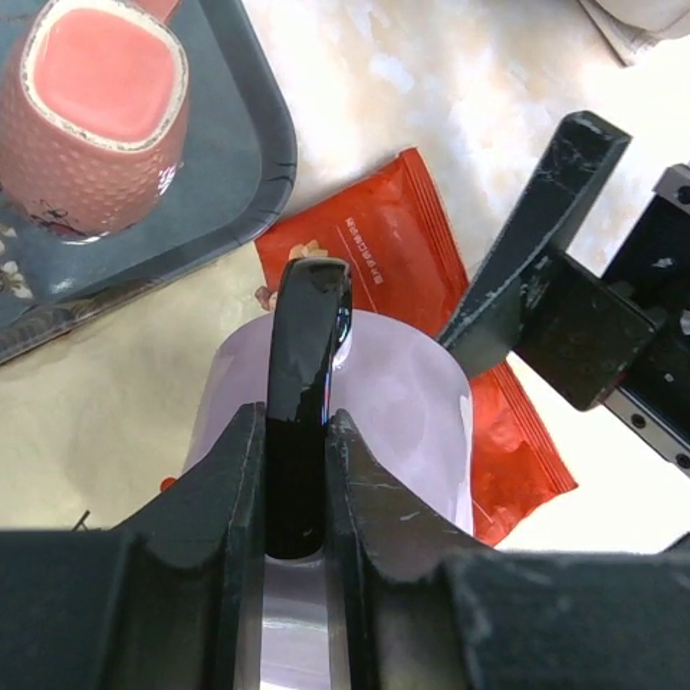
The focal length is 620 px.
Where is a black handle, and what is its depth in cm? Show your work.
Position in the image: (311, 331)
Edge pixels: (284, 559), (319, 259)
Size in pixels = √((319 - 284)² + (559 - 259)²) = 302 px
Real size ≈ 6.1 cm
Depth = focal length · real size / size in pixels = 620 · 6.1 / 302 = 12.5 cm
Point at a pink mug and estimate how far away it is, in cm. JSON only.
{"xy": [91, 101], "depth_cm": 17.0}
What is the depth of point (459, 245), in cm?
32.7
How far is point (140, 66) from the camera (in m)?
0.175
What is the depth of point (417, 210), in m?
0.301
